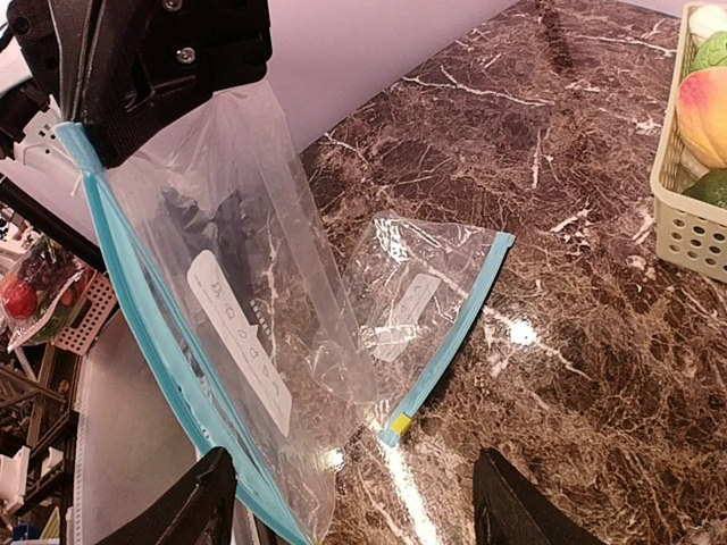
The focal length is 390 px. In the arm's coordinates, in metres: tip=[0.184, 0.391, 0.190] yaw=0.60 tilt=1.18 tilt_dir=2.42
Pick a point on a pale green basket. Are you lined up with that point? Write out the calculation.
Pale green basket: at (690, 226)
Going straight down, the gripper lands at: (496, 497)
Gap right in the picture: about 0.171 m
Gap up in the picture: about 0.115 m
Picture right, in the arm's axes = (cos(yaw), sin(yaw)) = (cos(0.60), sin(0.60)) = (0.825, 0.565)
Picture up, in the arm's axes = (-sin(yaw), cos(yaw)) = (-0.565, 0.825)
Move = gap right * picture right + gap up * picture up = 0.171 * (0.825, 0.565) + 0.115 * (-0.565, 0.825) = (0.076, 0.191) m
New position = tip + move = (0.184, 0.391) + (0.076, 0.191) = (0.260, 0.582) m
Distance to move = sqrt(0.076^2 + 0.191^2) = 0.206 m
Lined up (within 0.02 m)? 0.206 >= 0.02, so no
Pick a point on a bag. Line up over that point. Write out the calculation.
Bag: at (420, 277)
Going straight down, the gripper lands at: (496, 497)
Gap right in the picture: about -0.036 m
Gap up in the picture: about 0.195 m
Picture right, in the arm's axes = (cos(yaw), sin(yaw)) = (cos(0.60), sin(0.60)) = (0.825, 0.565)
Picture up, in the arm's axes = (-sin(yaw), cos(yaw)) = (-0.565, 0.825)
Move = gap right * picture right + gap up * picture up = -0.036 * (0.825, 0.565) + 0.195 * (-0.565, 0.825) = (-0.140, 0.141) m
New position = tip + move = (0.184, 0.391) + (-0.140, 0.141) = (0.044, 0.532) m
Distance to move = sqrt((-0.140)^2 + 0.141^2) = 0.199 m
Lined up before moving (within 0.02 m)? 0.199 >= 0.02, so no
